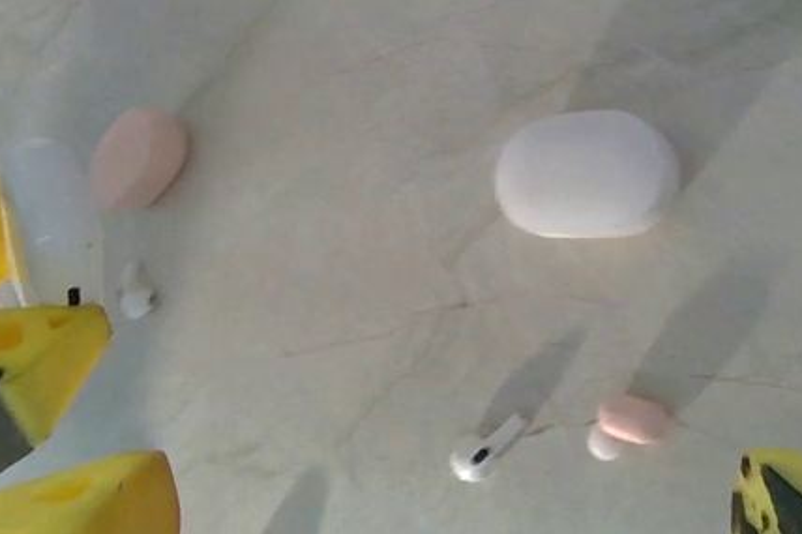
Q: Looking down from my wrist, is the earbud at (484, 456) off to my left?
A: no
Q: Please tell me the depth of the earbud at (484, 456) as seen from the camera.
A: 26.1 centimetres
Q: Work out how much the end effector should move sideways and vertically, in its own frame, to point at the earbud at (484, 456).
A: right 1.3 centimetres; down 12.1 centimetres
